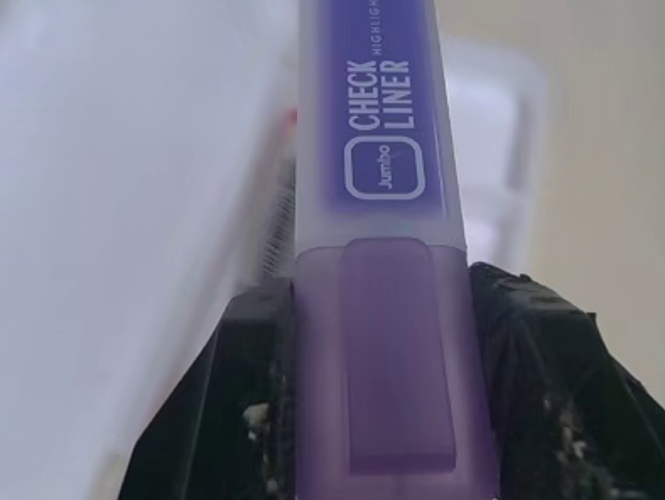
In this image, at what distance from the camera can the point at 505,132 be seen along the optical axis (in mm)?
235

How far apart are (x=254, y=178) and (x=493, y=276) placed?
0.136 metres

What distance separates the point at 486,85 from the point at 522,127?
2.2cm

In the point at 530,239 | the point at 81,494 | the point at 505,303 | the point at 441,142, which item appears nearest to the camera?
the point at 505,303

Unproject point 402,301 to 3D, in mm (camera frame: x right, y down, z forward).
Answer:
(10, 7, 93)

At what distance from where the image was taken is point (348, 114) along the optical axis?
11.5 centimetres

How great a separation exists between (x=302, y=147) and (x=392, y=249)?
0.092ft

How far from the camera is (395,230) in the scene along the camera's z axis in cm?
10.1

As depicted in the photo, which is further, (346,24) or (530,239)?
(530,239)

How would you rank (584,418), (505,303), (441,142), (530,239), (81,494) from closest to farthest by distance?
1. (584,418)
2. (505,303)
3. (441,142)
4. (81,494)
5. (530,239)

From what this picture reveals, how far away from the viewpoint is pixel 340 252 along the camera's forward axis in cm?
9.9

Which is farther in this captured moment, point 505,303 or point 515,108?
point 515,108

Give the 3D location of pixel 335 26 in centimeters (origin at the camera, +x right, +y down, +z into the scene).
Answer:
(0.0, -4.2, 12.4)

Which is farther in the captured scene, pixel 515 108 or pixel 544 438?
pixel 515 108

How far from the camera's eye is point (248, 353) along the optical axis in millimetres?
75

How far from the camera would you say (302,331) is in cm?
9.3

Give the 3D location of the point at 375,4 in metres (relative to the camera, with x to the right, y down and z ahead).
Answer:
(0.008, -0.047, 0.126)

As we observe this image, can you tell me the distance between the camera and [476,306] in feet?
0.311

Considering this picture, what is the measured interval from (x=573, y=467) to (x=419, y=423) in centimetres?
2.3

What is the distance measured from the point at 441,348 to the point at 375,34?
6.3cm

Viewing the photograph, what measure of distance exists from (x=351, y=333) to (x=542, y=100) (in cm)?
18.9

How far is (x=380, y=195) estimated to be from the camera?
0.345ft

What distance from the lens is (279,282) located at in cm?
10.1
